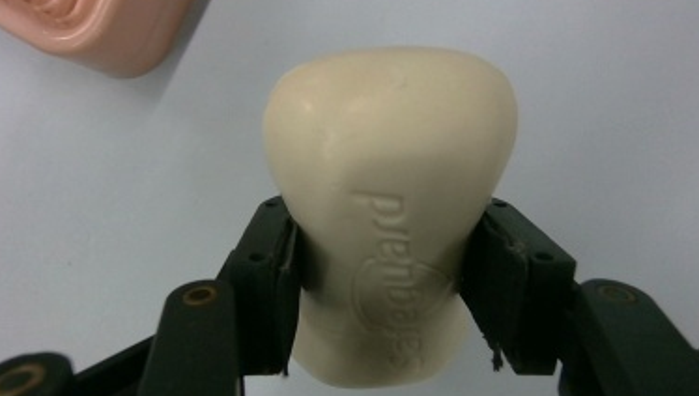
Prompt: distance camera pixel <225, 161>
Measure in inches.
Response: Roughly 6.4 inches from the viewpoint.

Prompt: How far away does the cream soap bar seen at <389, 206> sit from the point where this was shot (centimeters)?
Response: 7.8 centimeters from the camera.

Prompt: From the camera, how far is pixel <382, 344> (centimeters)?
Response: Around 9.2 centimeters.

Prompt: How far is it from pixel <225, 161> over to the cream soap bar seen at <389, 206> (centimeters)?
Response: Close to 10.3 centimeters.

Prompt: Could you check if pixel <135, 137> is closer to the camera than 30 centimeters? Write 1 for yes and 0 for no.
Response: 1

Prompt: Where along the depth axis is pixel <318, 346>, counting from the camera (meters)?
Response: Depth: 0.097 meters.

